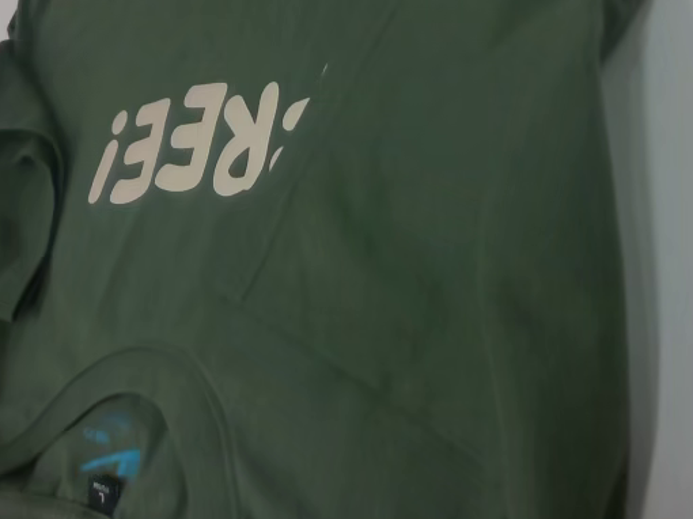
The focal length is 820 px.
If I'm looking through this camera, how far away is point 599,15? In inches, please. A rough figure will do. About 10 inches
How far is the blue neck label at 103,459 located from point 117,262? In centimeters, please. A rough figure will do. About 9 centimeters
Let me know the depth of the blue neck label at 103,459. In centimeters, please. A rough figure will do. About 35 centimeters
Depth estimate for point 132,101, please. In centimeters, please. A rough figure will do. About 44 centimeters
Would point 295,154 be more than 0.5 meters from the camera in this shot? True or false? False
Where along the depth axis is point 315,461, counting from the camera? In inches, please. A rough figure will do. About 11 inches
